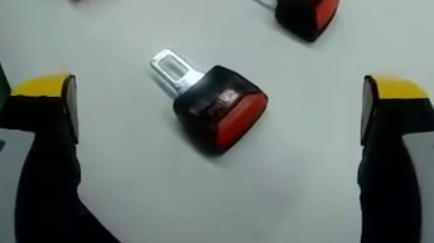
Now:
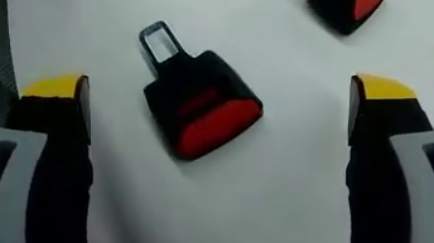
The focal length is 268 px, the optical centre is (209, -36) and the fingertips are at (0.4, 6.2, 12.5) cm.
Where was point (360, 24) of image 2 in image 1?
[320, 33]
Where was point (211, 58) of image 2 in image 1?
[221, 71]
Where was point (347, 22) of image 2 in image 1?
[312, 32]
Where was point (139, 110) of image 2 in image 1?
[165, 124]
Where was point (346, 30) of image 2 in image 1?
[311, 39]
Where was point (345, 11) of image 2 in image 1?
[309, 25]
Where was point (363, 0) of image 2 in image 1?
[322, 15]
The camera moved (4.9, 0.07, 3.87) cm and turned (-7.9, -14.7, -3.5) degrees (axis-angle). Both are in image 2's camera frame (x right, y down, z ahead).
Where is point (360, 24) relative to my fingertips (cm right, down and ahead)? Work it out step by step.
In image 1: (320, 33)
Lens distortion: too large to triangulate
Depth by eye ≈ 15.5 cm
Right of the camera ≈ 10.1 cm
Down from the camera ≈ 4.0 cm
From the fingertips = (right, down, depth) - fingertips = (10.1, 4.0, 15.5) - (0.4, 6.2, 12.5) = (9.7, -2.2, 3.0) cm
Between the fingers? no
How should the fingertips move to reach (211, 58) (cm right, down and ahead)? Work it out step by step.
In image 1: (221, 71)
Lens distortion: small
With the camera's turn undone = (221, 71) rotated by (7.9, 14.7, 3.5) degrees = (285, 36)
Disparity in x = 285 - 211 = 74 px
Pixels from centre = 285 - 209 = 76 px
Depth = (focal length · move right - pixels from centre · move ahead) / disparity = (268 · 4.9 - 76 · 3.87) / 74 = (1313.2 - 294.12) / 74 = 1019.08 / 74 = 13.8 cm
Right of the camera ≈ 0.1 cm
Down from the camera ≈ 5.1 cm
From the fingertips = (right, down, depth) - fingertips = (0.1, 5.1, 13.8) - (0.4, 6.2, 12.5) = (-0.3, -1.1, 1.3) cm
Between the fingers? maybe
